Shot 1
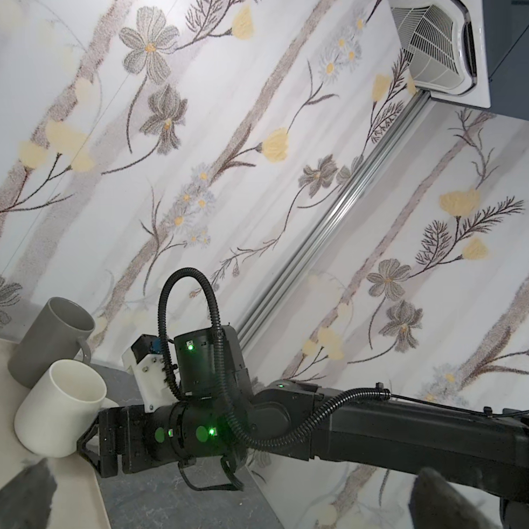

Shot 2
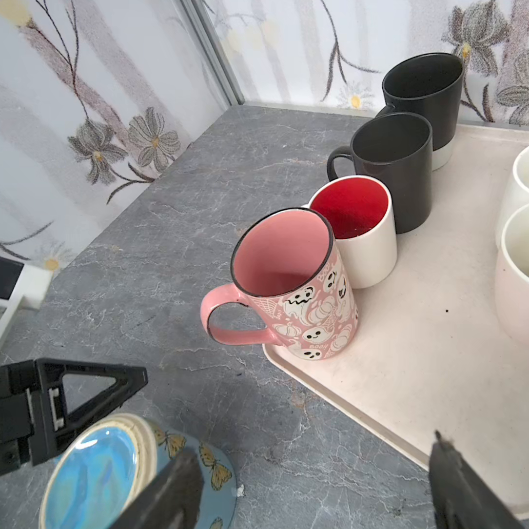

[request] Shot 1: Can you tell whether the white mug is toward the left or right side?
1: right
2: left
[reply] 2: left
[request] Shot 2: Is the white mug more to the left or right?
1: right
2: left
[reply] 1: right
